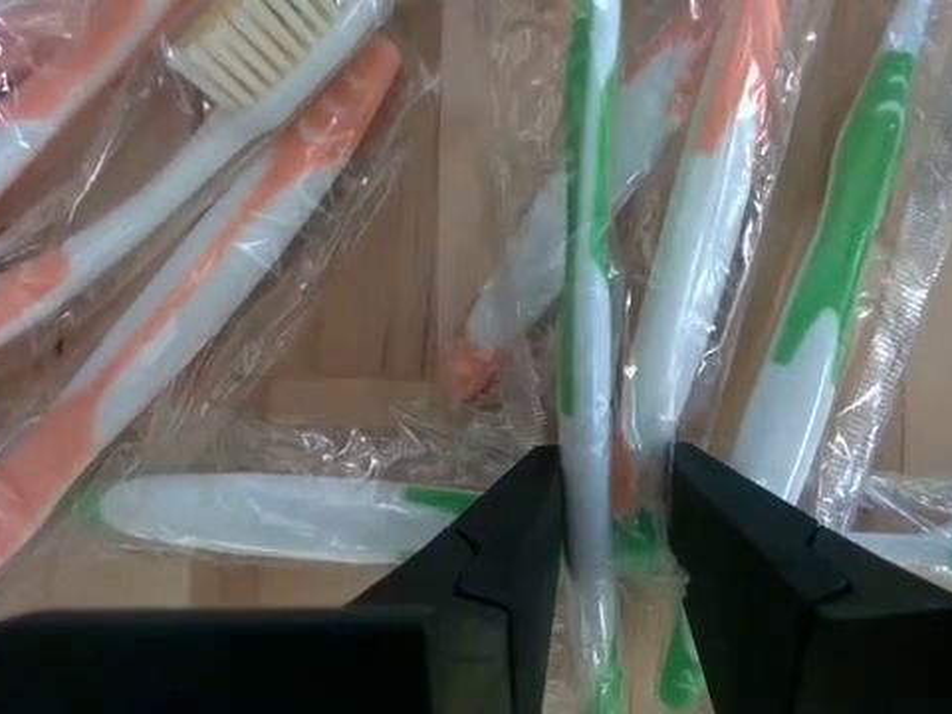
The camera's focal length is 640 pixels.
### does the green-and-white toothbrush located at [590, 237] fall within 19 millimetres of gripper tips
no

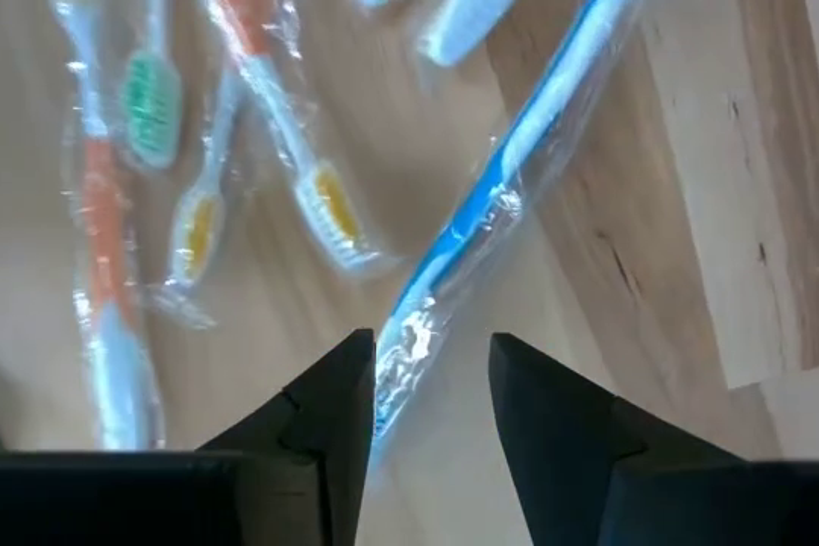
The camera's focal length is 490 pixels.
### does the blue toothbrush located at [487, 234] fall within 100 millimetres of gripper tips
yes

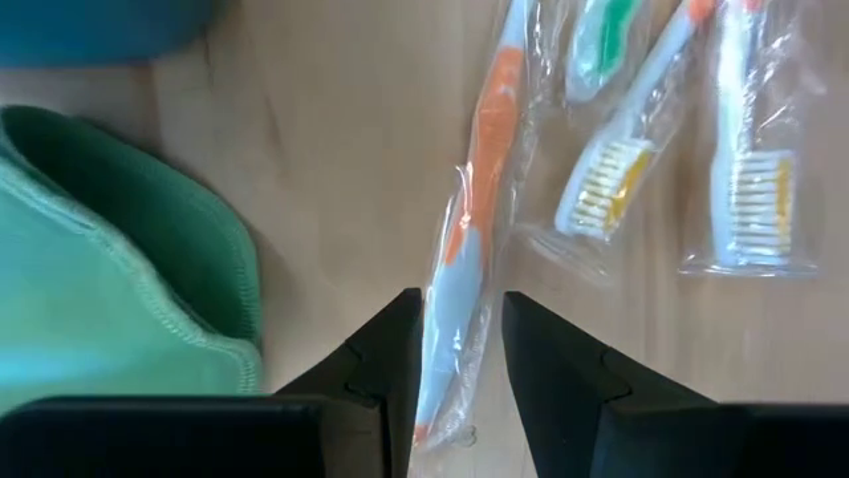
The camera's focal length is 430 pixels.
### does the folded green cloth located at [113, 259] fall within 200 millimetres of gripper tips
yes

